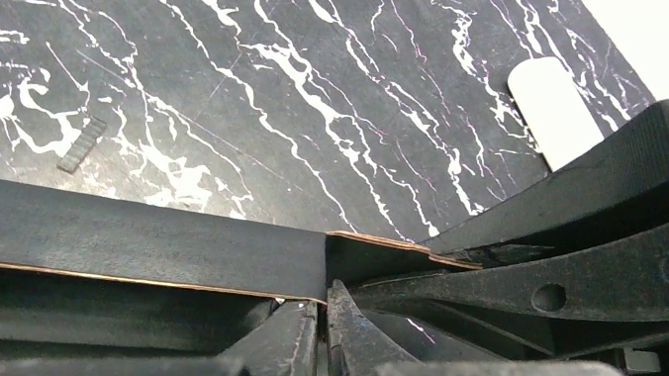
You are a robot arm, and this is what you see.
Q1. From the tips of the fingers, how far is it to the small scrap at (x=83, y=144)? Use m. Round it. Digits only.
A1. 0.13

